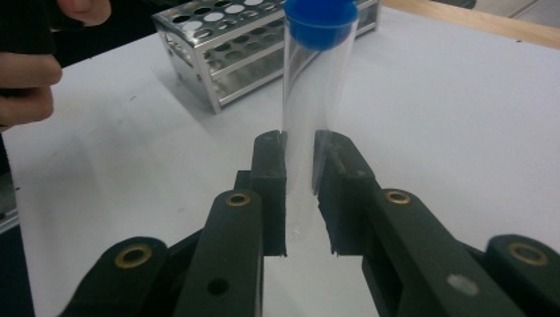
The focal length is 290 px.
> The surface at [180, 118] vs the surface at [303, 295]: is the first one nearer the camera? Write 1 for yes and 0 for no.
0
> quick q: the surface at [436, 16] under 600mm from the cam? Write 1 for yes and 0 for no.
1
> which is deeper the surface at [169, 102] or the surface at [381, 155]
The surface at [169, 102]
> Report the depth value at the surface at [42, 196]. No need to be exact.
241mm
